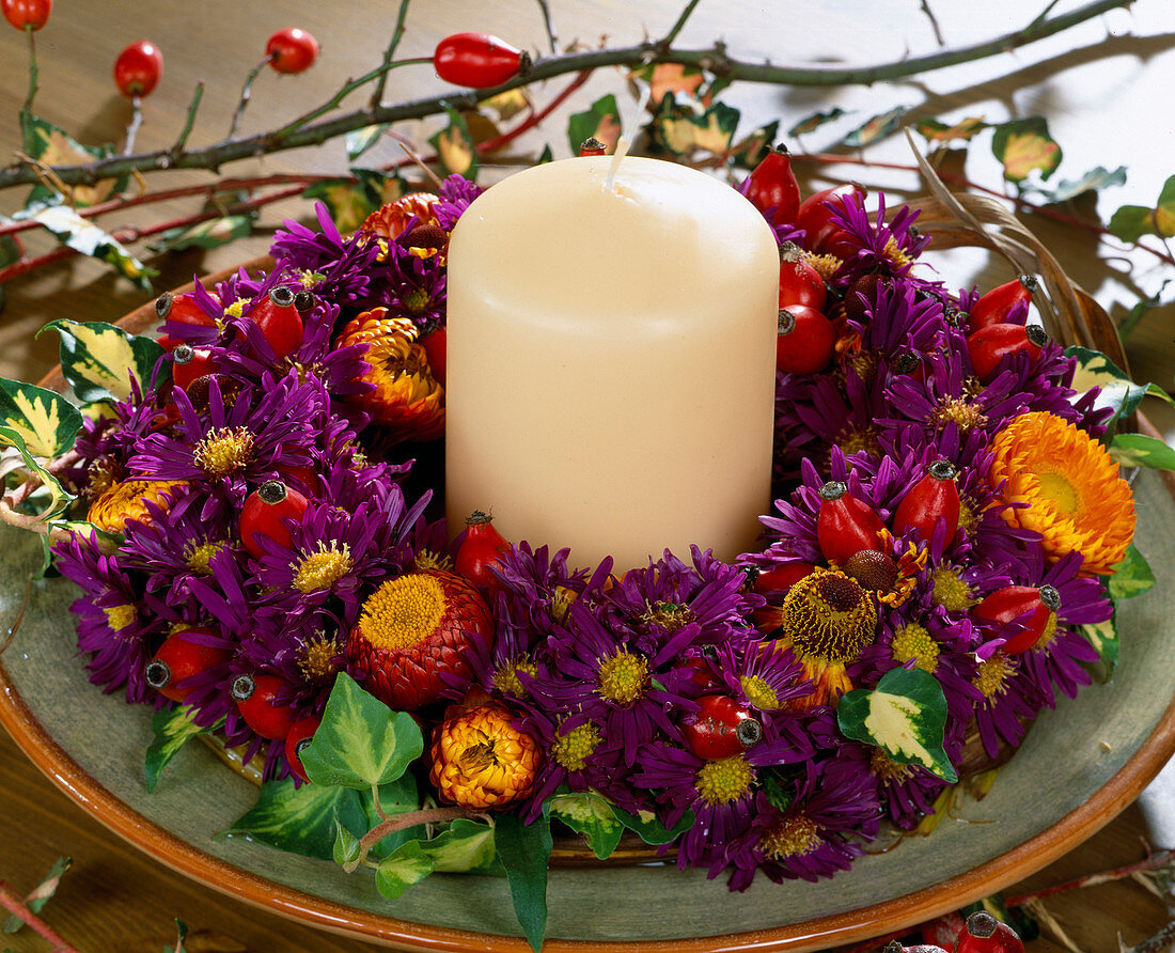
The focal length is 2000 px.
Q1. What would the red rosehip near x=479, y=60 measure tip to tip?
A1. 29 mm

Q2. 90 mm: is the cream pillar candle wider than that?
A: Yes
B: No
A2. B

Q3. Let's figure out how wide the red rosehip near x=479, y=60 is.
A3. 17 mm

